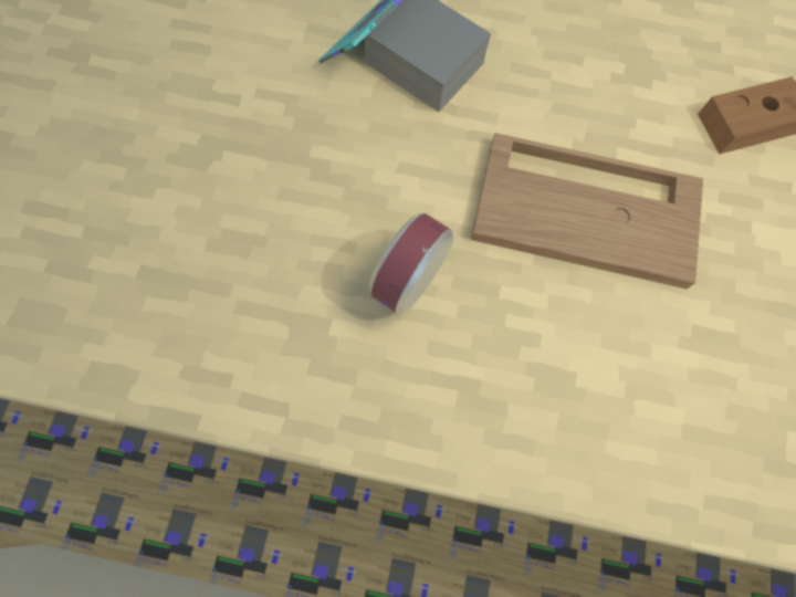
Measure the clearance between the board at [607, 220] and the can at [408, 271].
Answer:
3.2 centimetres.
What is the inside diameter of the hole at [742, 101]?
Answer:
1.5 centimetres.
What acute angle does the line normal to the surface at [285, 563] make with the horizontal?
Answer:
90°.
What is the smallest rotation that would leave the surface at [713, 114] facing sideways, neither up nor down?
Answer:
0°.
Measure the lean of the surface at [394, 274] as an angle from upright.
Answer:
49°.
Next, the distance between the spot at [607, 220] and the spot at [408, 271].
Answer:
21.5 centimetres.
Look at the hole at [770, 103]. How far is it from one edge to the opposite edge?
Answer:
1.8 centimetres.
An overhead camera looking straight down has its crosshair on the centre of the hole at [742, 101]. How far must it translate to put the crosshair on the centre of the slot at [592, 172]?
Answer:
17.1 centimetres.
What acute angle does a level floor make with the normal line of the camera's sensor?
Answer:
71°.
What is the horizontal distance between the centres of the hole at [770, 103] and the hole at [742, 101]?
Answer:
2.9 centimetres.
